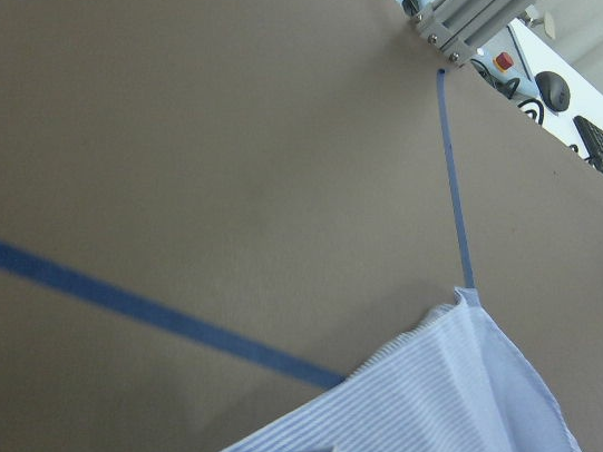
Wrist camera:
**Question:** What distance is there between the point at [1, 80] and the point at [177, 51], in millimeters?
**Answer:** 105

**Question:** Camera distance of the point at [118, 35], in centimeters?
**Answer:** 27.9

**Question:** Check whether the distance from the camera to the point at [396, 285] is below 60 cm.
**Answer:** Yep

